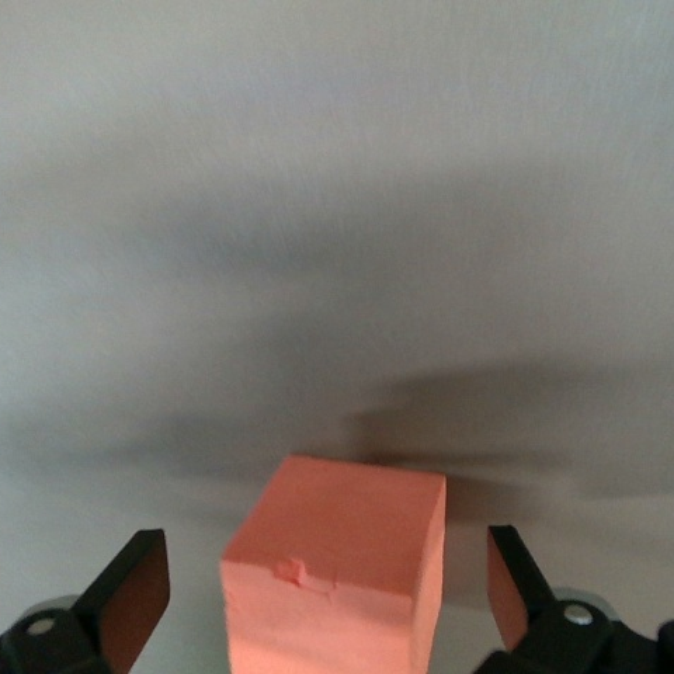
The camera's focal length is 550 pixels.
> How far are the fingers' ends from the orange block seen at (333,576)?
2.3 centimeters
